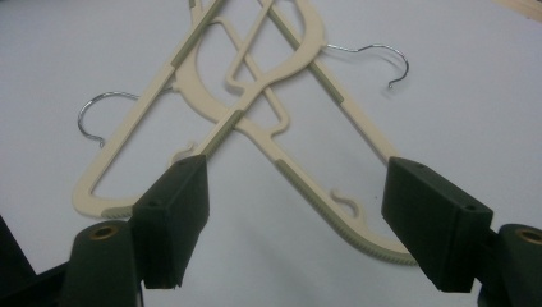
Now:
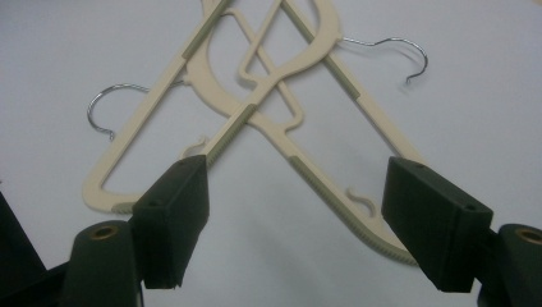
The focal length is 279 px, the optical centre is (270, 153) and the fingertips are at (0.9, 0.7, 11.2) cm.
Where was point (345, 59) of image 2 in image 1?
[330, 65]
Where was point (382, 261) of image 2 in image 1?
[368, 261]
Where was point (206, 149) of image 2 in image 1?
[194, 154]
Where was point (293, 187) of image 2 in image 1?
[279, 190]
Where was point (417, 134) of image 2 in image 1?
[399, 138]
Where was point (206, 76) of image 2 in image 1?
[194, 83]
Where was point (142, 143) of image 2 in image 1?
[132, 150]
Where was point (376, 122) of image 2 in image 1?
[359, 125]
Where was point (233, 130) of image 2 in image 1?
[221, 136]
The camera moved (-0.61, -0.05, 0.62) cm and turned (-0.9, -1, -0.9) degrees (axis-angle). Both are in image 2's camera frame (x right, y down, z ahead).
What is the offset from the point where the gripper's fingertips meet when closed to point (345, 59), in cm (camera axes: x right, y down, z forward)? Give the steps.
Same point in image 1: (330, 65)
Lens distortion: small
With the camera's turn undone = (330, 65) rotated by (0.9, 1, 0.9) degrees = (337, 61)
Disparity in x = 337 - 345 = -8 px, too small to triangulate
Estimated depth: about 25.3 cm
Right of the camera = (x - centre x) * depth / focal length = (345 - 270) * 25.3 / 279 = 6.8 cm
Down from the camera = (y - centre y) * depth / focal length = (59 - 153) * 25.3 / 279 = -8.5 cm
Offset = (right, down, depth) - fingertips = (6.8, -8.5, 25.3) - (0.9, 0.7, 11.2) = (5.9, -9.2, 14.1) cm
Between the fingers? no
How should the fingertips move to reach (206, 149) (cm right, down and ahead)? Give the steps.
Same point in image 1: (194, 154)
Lens distortion: small
With the camera's turn undone = (194, 154) rotated by (0.9, 1, 0.9) degrees = (199, 148)
Disparity in x = 199 - 206 = -7 px, too small to triangulate
Estimated depth: about 20.2 cm
Right of the camera = (x - centre x) * depth / focal length = (206 - 270) * 20.2 / 279 = -4.6 cm
Down from the camera = (y - centre y) * depth / focal length = (149 - 153) * 20.2 / 279 = -0.3 cm
Offset = (right, down, depth) - fingertips = (-4.6, -0.3, 20.2) - (0.9, 0.7, 11.2) = (-5.5, -1.0, 9.0) cm
Between the fingers? no
